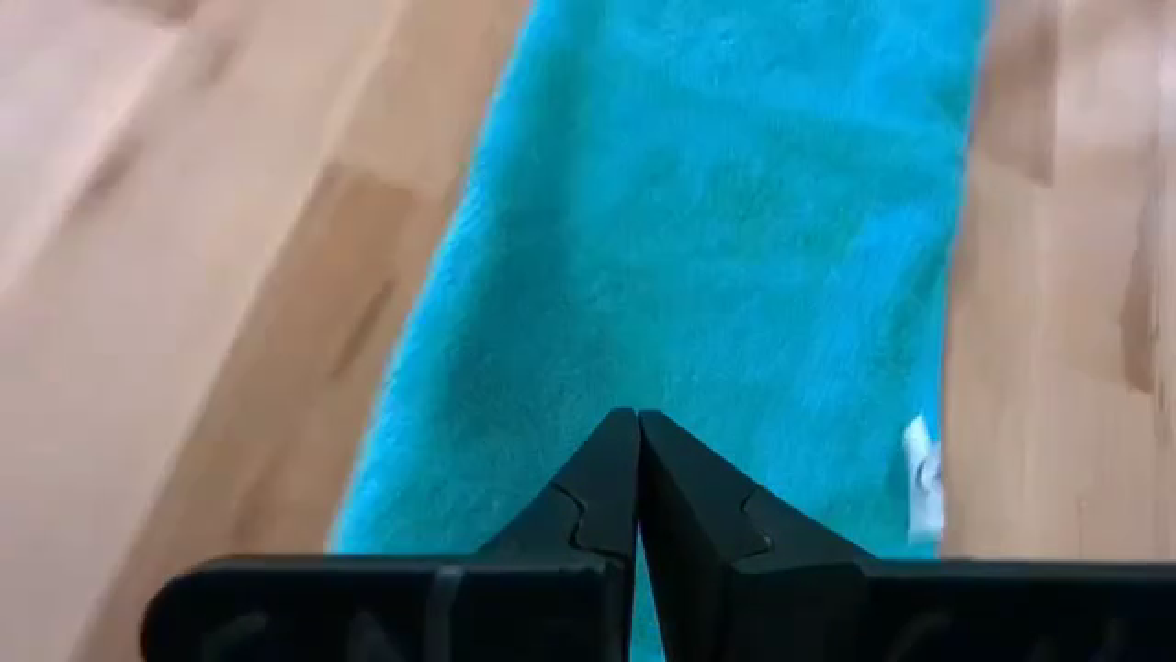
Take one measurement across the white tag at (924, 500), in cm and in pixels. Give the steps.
Actual size ≈ 3.5 cm
Opposite edges: (921, 416), (926, 546)
Apparent size = √((926 − 921)² + (546 − 416)²) = 130 px
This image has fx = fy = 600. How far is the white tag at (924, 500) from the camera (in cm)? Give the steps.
Depth = focal length × actual size / apparent size = 600 × 3.5 / 130 = 16.2 cm
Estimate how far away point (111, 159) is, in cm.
13.2
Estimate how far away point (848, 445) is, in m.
0.16
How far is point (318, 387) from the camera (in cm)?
13.1
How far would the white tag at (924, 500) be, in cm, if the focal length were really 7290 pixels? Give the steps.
Depth = focal length × actual size / apparent size = 7290 × 3.5 / 130 = 196.3 cm
